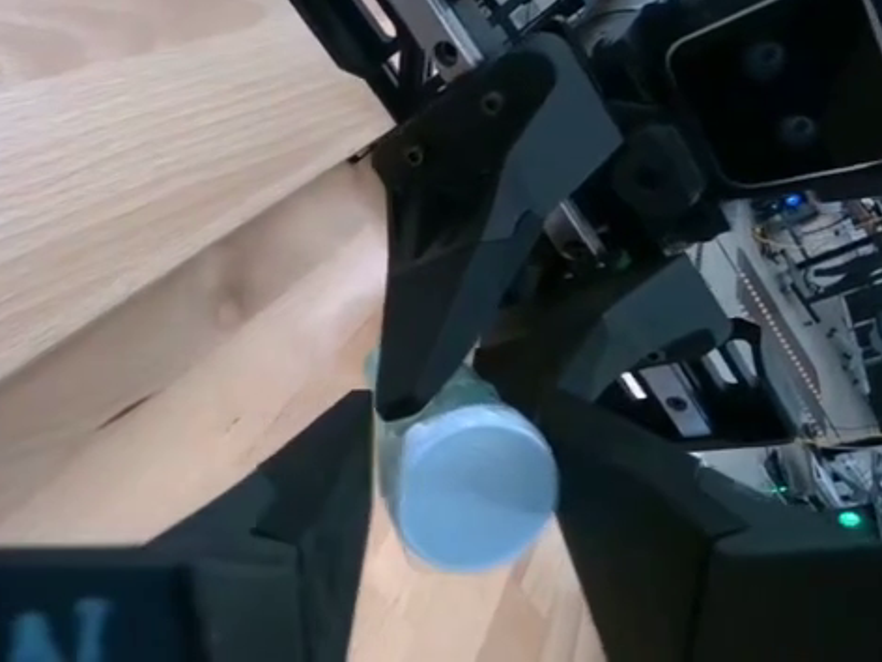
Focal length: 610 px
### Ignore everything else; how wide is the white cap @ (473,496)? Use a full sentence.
The estimated width of the white cap @ (473,496) is 2.6 cm.

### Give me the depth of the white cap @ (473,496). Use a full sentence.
The camera sees the white cap @ (473,496) at a depth of 9.5 cm.

